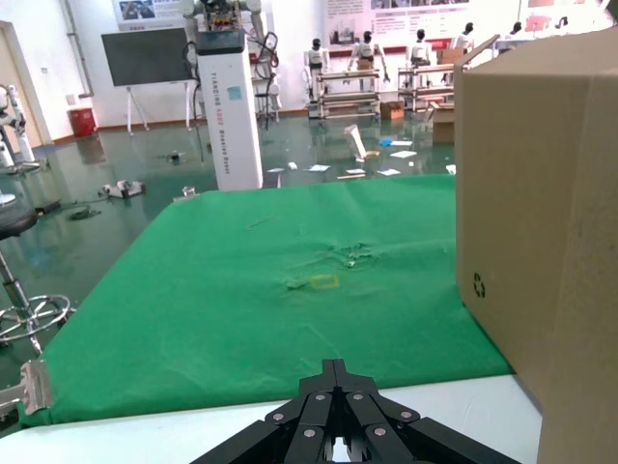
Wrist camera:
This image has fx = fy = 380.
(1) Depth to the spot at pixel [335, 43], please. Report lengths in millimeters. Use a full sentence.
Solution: Seen from the camera, the spot at pixel [335, 43] lies at a depth of 5574 mm.
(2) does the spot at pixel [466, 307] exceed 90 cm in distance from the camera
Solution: No
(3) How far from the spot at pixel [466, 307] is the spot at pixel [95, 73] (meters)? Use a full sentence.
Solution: The spot at pixel [95, 73] and the spot at pixel [466, 307] sit about 6.832 m from each other.
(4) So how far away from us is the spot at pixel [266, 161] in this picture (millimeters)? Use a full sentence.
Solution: Seen from the camera, the spot at pixel [266, 161] lies at a depth of 4131 mm.
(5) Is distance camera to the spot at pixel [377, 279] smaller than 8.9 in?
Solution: No
